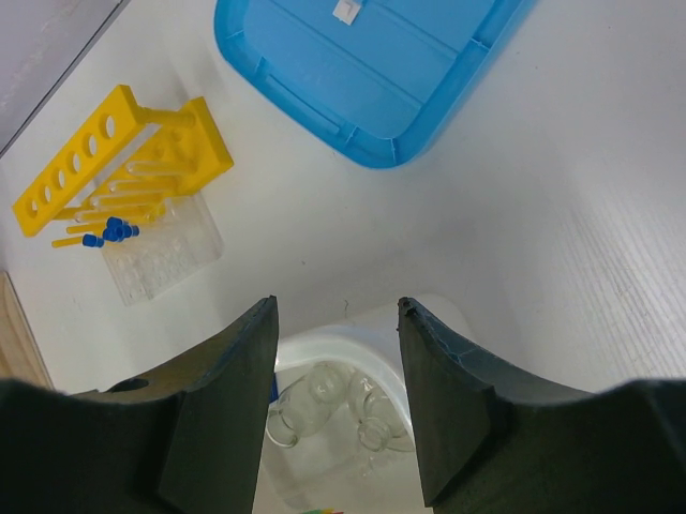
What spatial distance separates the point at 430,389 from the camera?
97 mm

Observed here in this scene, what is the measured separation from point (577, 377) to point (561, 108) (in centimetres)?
19.2

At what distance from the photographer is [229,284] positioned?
0.446 metres

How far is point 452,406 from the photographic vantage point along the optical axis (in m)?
0.078

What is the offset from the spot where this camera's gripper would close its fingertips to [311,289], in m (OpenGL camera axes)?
(-0.028, -0.013, -0.250)

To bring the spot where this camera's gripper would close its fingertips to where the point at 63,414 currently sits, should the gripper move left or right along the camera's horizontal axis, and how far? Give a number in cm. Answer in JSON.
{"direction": "left", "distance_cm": 2.4}

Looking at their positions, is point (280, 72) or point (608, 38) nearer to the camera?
point (608, 38)

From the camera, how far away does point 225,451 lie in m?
0.080

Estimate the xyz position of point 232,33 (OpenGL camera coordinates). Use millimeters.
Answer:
(-101, 206, -380)

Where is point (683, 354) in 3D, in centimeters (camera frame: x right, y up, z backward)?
(22.5, -6.4, -27.4)

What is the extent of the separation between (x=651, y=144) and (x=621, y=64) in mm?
54

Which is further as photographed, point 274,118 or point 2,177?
point 2,177

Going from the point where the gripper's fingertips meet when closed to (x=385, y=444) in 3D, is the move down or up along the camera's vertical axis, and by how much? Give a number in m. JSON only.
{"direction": "down", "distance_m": 0.118}

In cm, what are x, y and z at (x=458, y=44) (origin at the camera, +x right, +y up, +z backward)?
(8.3, 15.4, -29.9)

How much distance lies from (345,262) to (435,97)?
0.156 metres

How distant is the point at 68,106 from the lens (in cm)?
52.4

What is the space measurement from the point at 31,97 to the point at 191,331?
38.4 centimetres

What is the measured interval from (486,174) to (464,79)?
0.069m

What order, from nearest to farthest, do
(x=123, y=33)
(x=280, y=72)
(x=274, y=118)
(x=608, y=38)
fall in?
(x=608, y=38) < (x=280, y=72) < (x=274, y=118) < (x=123, y=33)

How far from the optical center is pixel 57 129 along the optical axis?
542 millimetres

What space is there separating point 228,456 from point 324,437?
367mm

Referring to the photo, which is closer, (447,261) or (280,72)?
(447,261)

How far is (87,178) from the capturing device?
1.289 ft

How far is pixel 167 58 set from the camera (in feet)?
1.428

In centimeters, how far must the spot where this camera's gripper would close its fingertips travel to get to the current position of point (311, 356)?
5.1

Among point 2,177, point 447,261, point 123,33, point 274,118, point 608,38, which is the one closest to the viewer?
point 608,38

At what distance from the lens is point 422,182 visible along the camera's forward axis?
1.096 ft
